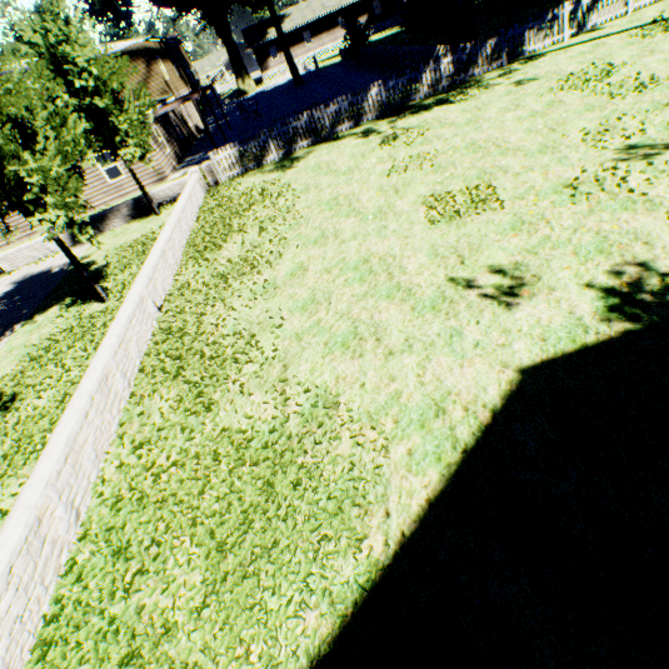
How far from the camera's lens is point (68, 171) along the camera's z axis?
890 centimetres

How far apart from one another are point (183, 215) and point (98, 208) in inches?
518

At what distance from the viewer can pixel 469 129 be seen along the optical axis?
11.9m

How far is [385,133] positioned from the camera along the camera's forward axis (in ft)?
47.9

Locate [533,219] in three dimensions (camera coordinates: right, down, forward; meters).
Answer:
(3.52, -2.05, 7.18)

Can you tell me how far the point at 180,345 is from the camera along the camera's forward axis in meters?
7.84

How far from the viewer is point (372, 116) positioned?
17.3m

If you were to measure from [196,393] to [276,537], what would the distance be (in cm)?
294

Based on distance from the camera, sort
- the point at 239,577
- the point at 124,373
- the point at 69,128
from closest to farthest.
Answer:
1. the point at 239,577
2. the point at 124,373
3. the point at 69,128

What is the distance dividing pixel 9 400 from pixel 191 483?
6089 mm

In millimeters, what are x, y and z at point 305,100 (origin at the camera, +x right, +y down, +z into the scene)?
(-2098, -16741, 27948)

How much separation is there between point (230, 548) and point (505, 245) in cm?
606

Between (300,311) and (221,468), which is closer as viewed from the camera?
(221,468)

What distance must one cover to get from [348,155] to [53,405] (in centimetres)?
1164

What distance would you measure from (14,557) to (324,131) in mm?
16796

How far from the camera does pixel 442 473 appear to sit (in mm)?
4209

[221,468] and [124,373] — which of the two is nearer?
[221,468]

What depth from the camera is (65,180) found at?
328 inches

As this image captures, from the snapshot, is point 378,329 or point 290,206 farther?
point 290,206

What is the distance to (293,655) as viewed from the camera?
3.42 meters

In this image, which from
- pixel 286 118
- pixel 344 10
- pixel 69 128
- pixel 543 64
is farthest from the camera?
pixel 344 10

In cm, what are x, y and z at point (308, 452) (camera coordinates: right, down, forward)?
(-33, 143, 494)

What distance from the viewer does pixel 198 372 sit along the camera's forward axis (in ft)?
22.5
